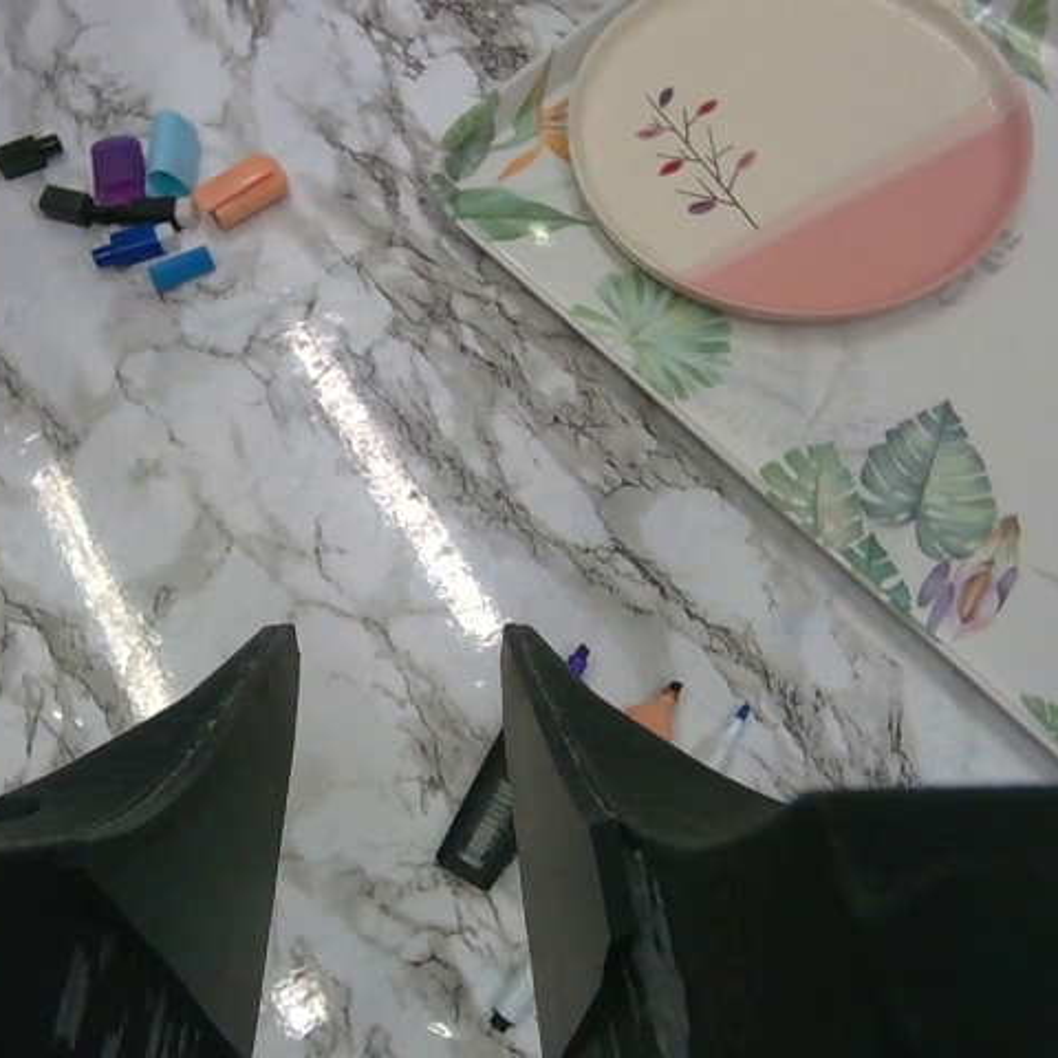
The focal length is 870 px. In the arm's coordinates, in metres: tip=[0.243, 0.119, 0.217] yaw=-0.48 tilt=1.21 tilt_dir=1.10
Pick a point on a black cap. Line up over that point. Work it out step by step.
Black cap: pixel (23, 155)
Where the gripper would land: (439, 758)
Error right in the picture ~ -0.207 m
Error up in the picture ~ 0.298 m
Picture right, in the arm's axes = (cos(yaw), sin(yaw)) = (cos(-0.48), sin(-0.48)) = (0.887, -0.462)
Picture up, in the arm's axes = (-sin(yaw), cos(yaw)) = (0.462, 0.887)
Move = error right * picture right + error up * picture up = -0.207 * (0.887, -0.462) + 0.298 * (0.462, 0.887) = (-0.046, 0.360) m
Goal = tip + move = (0.243, 0.119) + (-0.046, 0.360) = (0.197, 0.479) m
Length of the move = sqrt((-0.046)**2 + 0.360**2) = 0.363 m
Already lined up (within 0.02 m)? 0.363 >= 0.02, so no
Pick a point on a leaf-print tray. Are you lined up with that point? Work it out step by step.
Leaf-print tray: pixel (944, 439)
Where the gripper would land: (439, 758)
Error right in the picture ~ 0.217 m
Error up in the picture ~ 0.125 m
Picture right, in the arm's axes = (cos(yaw), sin(yaw)) = (cos(-0.48), sin(-0.48)) = (0.887, -0.462)
Picture up, in the arm's axes = (-sin(yaw), cos(yaw)) = (0.462, 0.887)
Move = error right * picture right + error up * picture up = 0.217 * (0.887, -0.462) + 0.125 * (0.462, 0.887) = (0.250, 0.011) m
Goal = tip + move = (0.243, 0.119) + (0.250, 0.011) = (0.493, 0.130) m
Length of the move = sqrt(0.250**2 + 0.011**2) = 0.250 m
Lined up (within 0.02 m)? 0.250 >= 0.02, so no
